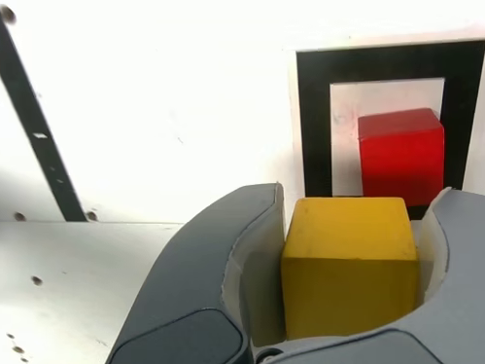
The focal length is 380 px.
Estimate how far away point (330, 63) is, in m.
0.208
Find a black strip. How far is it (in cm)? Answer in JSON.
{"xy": [48, 151], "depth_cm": 26.3}
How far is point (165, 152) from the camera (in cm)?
25.0
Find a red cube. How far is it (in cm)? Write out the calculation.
Location: (401, 143)
Edges: (360, 161), (443, 155)
Span in pixels = √((443 − 360)² + (161 − 155)²) = 83 px
Physical span ≈ 4.0 cm
Depth = focal length × physical span / span in pixels = 380 × 4.0 / 83 = 18.3 cm
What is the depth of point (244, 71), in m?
0.216
